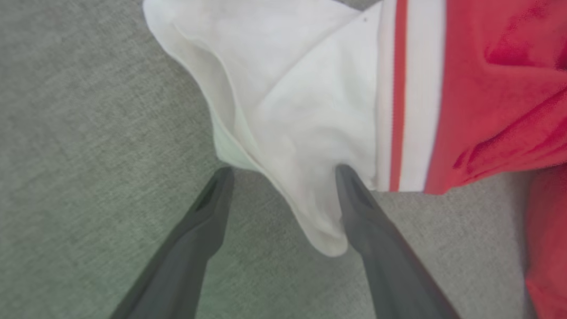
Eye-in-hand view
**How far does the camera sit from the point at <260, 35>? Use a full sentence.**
The point at <260, 35> has a depth from the camera of 9.9 cm.

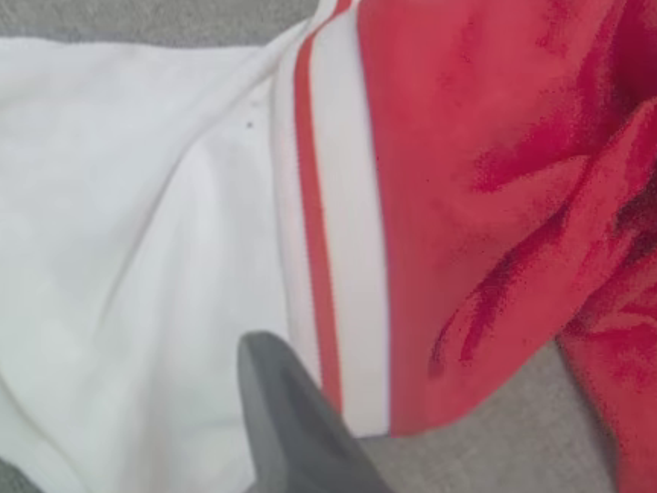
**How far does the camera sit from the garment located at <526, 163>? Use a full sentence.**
The garment located at <526, 163> has a depth from the camera of 15.6 cm.

